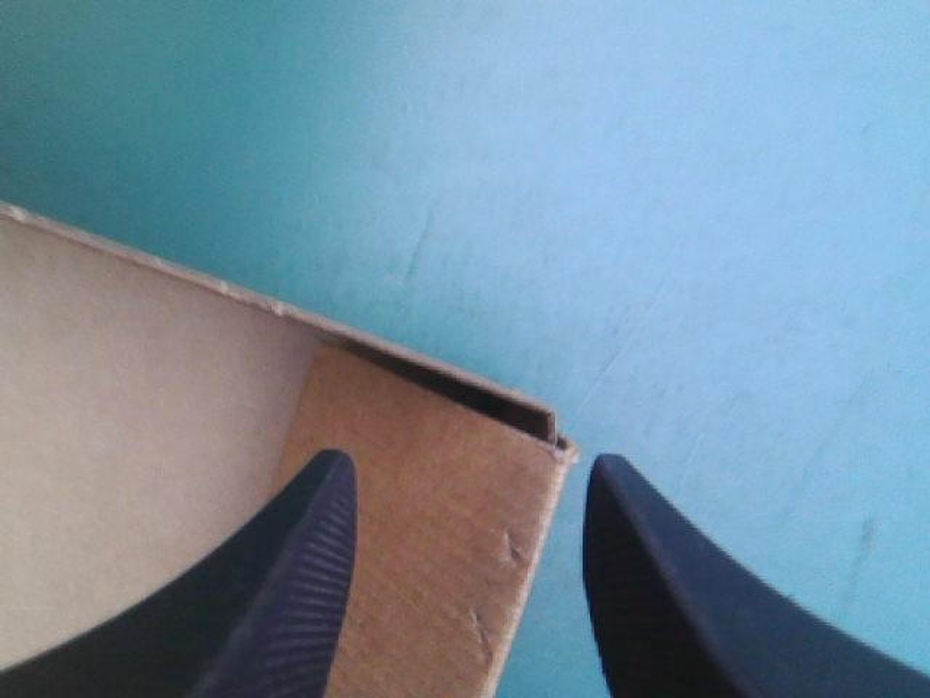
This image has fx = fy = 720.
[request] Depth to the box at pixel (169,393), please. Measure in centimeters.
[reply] 26.5 cm.
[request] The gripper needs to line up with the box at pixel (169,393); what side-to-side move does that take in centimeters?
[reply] Left: 11.0 cm.
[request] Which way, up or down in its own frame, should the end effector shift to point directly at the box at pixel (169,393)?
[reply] Down.
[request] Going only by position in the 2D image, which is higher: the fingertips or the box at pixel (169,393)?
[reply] The box at pixel (169,393).
